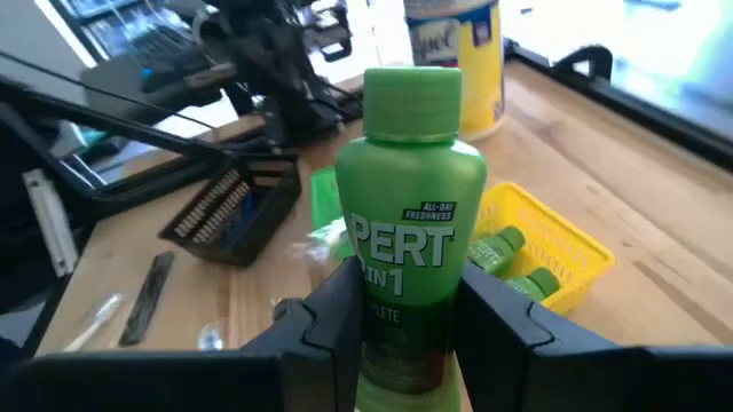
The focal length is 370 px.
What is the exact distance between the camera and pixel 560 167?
0.406 m

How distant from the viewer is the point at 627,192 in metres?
0.358

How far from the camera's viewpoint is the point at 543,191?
0.387 metres

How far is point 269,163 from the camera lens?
49.6 centimetres

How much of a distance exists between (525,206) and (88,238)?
1.990 ft

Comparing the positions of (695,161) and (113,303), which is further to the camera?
(113,303)

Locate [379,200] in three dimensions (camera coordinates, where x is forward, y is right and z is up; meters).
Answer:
(0.080, 0.001, 0.001)

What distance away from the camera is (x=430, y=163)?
0.076 meters

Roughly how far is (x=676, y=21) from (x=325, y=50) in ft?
8.225

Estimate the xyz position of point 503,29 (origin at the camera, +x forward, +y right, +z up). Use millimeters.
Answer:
(414, 144, 198)

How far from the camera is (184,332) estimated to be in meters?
0.375

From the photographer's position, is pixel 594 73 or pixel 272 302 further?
pixel 594 73

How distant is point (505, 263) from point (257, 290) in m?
0.249

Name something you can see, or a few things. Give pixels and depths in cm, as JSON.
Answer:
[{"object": "green bottle", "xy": [409, 258], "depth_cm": 8.3}]

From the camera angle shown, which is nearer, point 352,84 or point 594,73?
point 594,73

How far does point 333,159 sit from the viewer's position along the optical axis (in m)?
0.536

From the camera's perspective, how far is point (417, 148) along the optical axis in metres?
0.078

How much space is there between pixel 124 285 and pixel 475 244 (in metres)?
0.420
